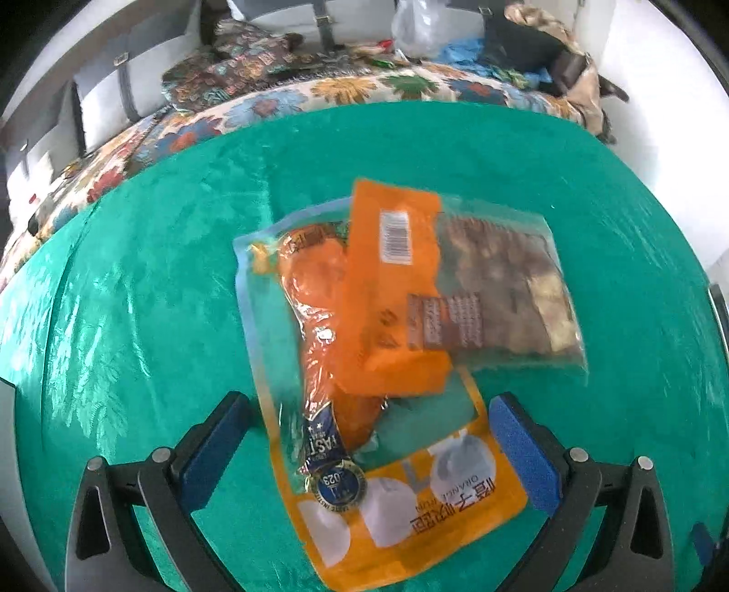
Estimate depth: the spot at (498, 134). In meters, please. 0.210 m.
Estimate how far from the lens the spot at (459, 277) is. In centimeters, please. 12.2 cm.
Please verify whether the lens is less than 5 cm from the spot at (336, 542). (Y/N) N.
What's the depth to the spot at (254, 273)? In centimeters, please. 13.0 cm.
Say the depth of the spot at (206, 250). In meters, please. 0.140 m.
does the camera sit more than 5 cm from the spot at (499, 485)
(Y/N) Y.
